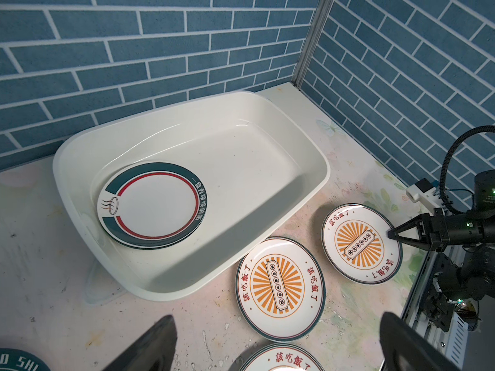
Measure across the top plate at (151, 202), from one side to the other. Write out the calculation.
True size ≈ 16.8 cm
Edges: (151, 162), (151, 248)
Apparent size = 248 - 162 = 86 px
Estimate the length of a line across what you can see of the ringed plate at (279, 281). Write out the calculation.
True size ≈ 17.6 cm
Edges: (244, 317), (317, 263)
Apparent size = √((317 - 244)² + (317 - 263)²) = 91 px
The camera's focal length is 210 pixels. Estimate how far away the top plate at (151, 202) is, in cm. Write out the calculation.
Depth = focal length · true size / apparent size = 210 · 16.8 / 86 = 41.0 cm
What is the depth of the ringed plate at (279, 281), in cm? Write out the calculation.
Depth = focal length · true size / apparent size = 210 · 17.6 / 91 = 40.6 cm
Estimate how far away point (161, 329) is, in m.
0.082
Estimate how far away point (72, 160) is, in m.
0.337
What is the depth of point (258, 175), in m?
0.530
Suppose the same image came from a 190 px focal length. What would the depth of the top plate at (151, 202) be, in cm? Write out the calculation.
Depth = focal length · true size / apparent size = 190 · 16.8 / 86 = 37.1 cm
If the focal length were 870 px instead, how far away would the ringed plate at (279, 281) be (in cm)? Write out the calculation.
Depth = focal length · true size / apparent size = 870 · 17.6 / 91 = 168.3 cm
